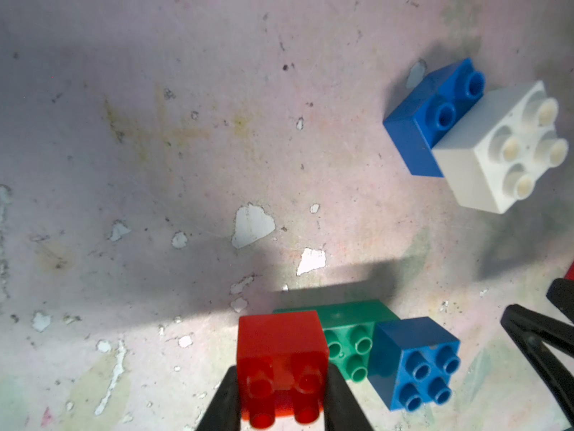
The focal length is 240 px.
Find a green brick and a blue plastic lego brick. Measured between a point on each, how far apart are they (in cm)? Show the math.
Green brick: pixel (348, 320), depth ≈ 11.7 cm
Blue plastic lego brick: pixel (415, 361), depth ≈ 10.4 cm
Offset across the image ≈ 2.8 cm
Depth offset = 11.7 - 10.4 = 1.3 cm
Straight-line distance = √(offset across the image² + depth offset²) = √(2.8² + 1.3²) = 3.1 cm
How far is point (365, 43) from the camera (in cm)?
10.1
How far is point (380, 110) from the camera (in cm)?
11.0
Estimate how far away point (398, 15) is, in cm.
10.1
